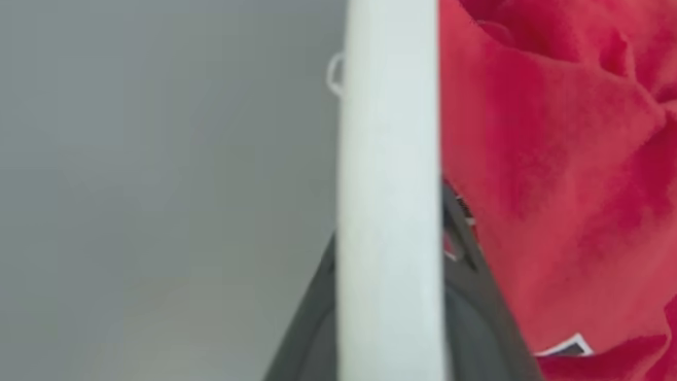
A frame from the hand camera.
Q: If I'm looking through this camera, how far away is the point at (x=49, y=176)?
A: That's 23.7 centimetres.
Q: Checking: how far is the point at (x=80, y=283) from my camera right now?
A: 23.8 centimetres, roughly.
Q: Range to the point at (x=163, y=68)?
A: It's 23.6 centimetres away.
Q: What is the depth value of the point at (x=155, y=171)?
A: About 23.8 centimetres from the camera.
